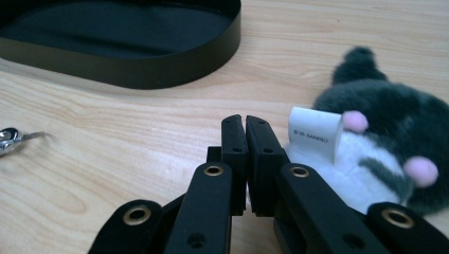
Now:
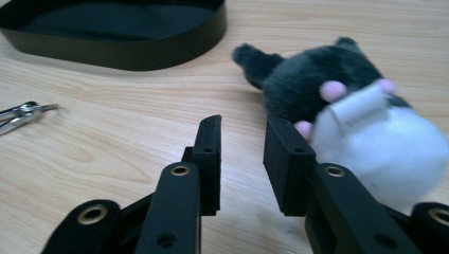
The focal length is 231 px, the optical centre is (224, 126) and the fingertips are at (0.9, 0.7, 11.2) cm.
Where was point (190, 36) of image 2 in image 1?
[202, 51]
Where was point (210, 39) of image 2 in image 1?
[225, 53]
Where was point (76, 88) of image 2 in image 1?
[66, 109]
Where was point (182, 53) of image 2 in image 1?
[193, 70]
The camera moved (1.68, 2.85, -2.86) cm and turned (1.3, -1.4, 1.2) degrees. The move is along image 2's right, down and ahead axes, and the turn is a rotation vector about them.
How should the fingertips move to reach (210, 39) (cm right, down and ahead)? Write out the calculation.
In image 1: (225, 53)
Lens distortion: small
With the camera's turn undone = (225, 53) rotated by (-1.3, 1.4, -1.2) degrees = (229, 59)
Parallax in y = 59 - 39 = 20 px
Pixels from centre = 59 - 126 = -67 px
Depth = (focal length * move down - pixels from centre * move ahead) / parallax = (231 * 2.85 - (-67) * (-2.86)) / 20 = (658.35 - 191.62) / 20 = 466.73 / 20 = 23.3 cm
Right of the camera = (x - centre x) * depth / focal length = (210 - 224) * 23.3 / 231 = -1.4 cm
Down from the camera = (y - centre y) * depth / focal length = (39 - 126) * 23.3 / 231 = -8.8 cm
Offset = (right, down, depth) - fingertips = (-1.4, -8.8, 23.3) - (0.9, 0.7, 11.2) = (-2.3, -9.5, 12.1) cm
Is that point where the fingertips would close? no
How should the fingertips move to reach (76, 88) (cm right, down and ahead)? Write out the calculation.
In image 1: (66, 109)
Lens distortion: small
With the camera's turn undone = (66, 109) rotated by (-1.3, 1.4, -1.2) degrees = (74, 118)
Parallax in y = 118 - 88 = 30 px
Pixels from centre = 118 - 126 = -8 px
Depth = (focal length * move down - pixels from centre * move ahead) / parallax = (231 * 2.85 - (-8) * (-2.86)) / 30 = (658.35 - 22.88) / 30 = 635.47 / 30 = 21.2 cm
Right of the camera = (x - centre x) * depth / focal length = (76 - 224) * 21.2 / 231 = -13.6 cm
Down from the camera = (y - centre y) * depth / focal length = (88 - 126) * 21.2 / 231 = -3.5 cm
Offset = (right, down, depth) - fingertips = (-13.6, -3.5, 21.2) - (0.9, 0.7, 11.2) = (-14.5, -4.2, 10.0) cm
Is that point where the fingertips would close? no
